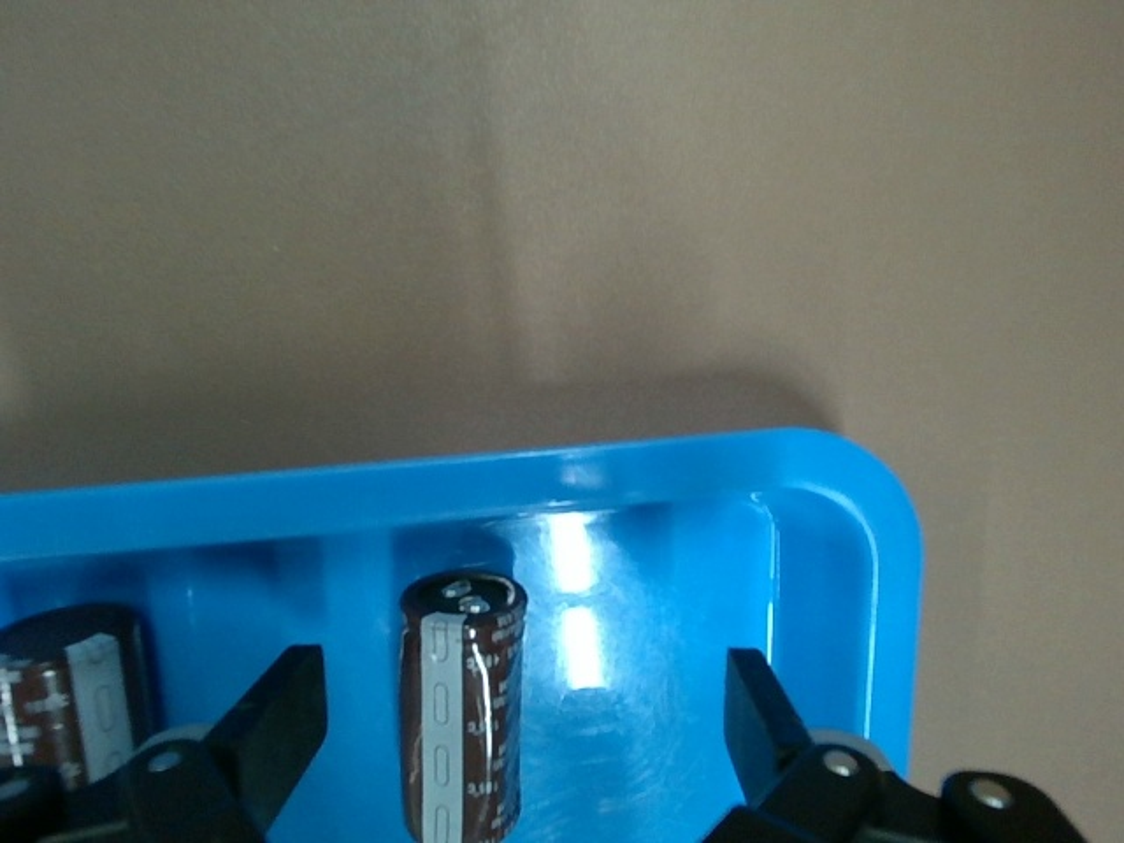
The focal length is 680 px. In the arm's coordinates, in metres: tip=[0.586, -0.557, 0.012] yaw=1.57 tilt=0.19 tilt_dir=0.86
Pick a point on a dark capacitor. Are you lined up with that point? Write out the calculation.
Dark capacitor: at (462, 705)
Going straight down, the gripper lands at: (524, 686)
Offset right in the picture ≈ -0.015 m
Offset up in the picture ≈ 0.004 m
Picture right, in the arm's axes = (cos(yaw), sin(yaw)) = (cos(1.57), sin(1.57)) = (0.001, 1.000)
Picture up, in the arm's axes = (-sin(yaw), cos(yaw)) = (-1.000, 0.001)
Move = offset right · picture right + offset up · picture up = -0.015 · (0.001, 1.000) + 0.004 · (-1.000, 0.001) = (-0.004, -0.015) m
Target = tip + move = (0.586, -0.557) + (-0.004, -0.015) = (0.582, -0.572) m
Length of the move = √((-0.004)² + (-0.015)²) = 0.016 m
Lined up (within 0.02 m)? 0.016 < 0.02, so yes
